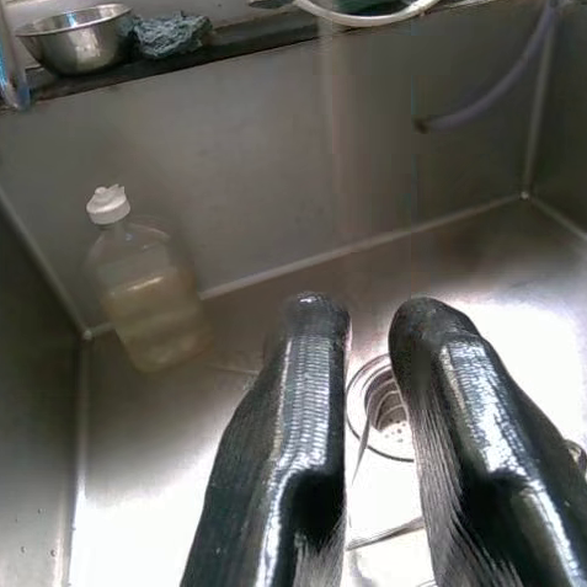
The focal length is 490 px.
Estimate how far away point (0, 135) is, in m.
0.368
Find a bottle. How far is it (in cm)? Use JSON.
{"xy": [144, 279], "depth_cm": 40.8}
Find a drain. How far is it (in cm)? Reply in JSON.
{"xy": [377, 414], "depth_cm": 40.7}
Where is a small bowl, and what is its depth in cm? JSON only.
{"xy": [87, 39], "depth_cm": 35.9}
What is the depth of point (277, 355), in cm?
7.5
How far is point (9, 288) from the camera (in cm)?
35.8
